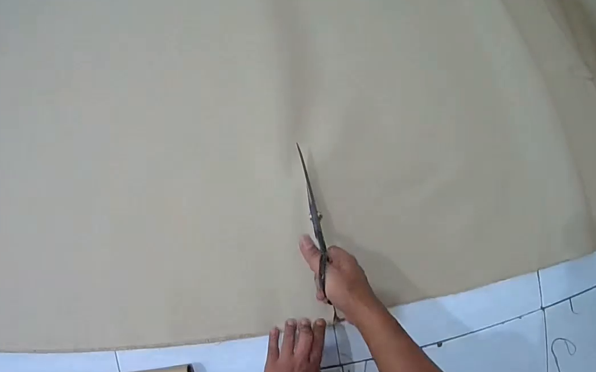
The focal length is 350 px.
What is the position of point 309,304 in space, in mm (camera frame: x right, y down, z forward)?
(18, 180, 512)

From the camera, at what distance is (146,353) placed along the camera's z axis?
0.53 m

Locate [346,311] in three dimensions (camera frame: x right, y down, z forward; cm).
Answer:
(6.1, 15.3, 40.6)

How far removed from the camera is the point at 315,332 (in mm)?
477

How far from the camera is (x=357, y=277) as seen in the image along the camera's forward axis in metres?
0.44

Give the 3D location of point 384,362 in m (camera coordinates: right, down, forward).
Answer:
(0.106, 0.211, 0.374)

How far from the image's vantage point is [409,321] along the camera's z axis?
1.694 ft

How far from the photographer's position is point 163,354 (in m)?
0.52

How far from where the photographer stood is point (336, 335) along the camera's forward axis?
51.9 cm

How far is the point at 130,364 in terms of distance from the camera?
0.52 metres

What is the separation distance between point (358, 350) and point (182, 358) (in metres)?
0.30

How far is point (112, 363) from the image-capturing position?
1.673ft

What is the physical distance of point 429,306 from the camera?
51.8 centimetres
